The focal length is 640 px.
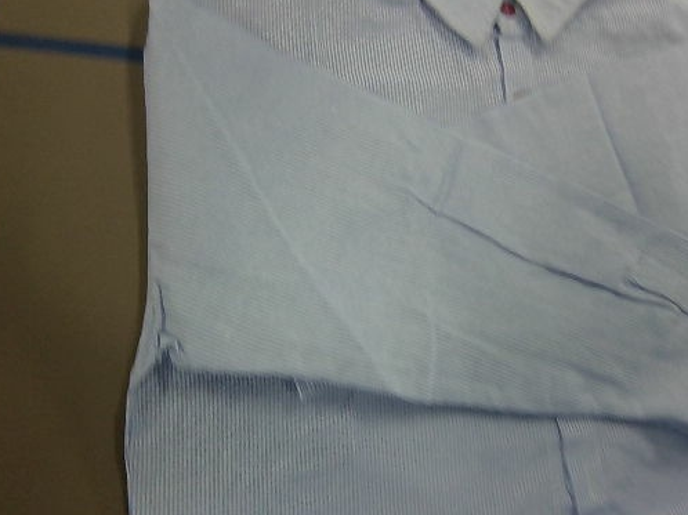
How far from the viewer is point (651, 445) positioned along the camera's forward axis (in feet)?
1.264

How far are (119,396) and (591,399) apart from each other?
0.273 m

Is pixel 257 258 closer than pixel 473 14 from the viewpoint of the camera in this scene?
Yes

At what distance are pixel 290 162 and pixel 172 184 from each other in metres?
0.071

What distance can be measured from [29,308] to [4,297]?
0.048 feet

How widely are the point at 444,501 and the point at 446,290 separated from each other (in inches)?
4.77

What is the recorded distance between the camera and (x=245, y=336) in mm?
346

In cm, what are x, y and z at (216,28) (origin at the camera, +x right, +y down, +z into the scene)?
(-7.8, -14.1, 40.0)

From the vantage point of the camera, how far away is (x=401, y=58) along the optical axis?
1.389 feet

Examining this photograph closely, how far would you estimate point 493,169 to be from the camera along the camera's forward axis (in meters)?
0.422

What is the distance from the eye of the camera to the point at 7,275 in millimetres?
352

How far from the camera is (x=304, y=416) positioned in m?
0.347

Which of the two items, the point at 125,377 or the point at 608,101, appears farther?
the point at 608,101

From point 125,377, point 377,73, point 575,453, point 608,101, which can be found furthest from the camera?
point 608,101

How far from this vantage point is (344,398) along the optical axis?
1.161ft

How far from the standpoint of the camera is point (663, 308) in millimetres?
408

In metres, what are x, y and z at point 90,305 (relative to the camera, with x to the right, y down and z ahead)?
(-0.140, 0.027, 0.352)

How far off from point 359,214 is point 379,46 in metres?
0.116

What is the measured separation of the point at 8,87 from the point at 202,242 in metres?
0.149

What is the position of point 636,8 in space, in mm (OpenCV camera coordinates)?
(212, -180, 476)

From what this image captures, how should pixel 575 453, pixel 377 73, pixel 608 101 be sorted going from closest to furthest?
pixel 575 453
pixel 377 73
pixel 608 101

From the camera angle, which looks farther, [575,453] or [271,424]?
[575,453]

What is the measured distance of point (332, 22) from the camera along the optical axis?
1.381ft
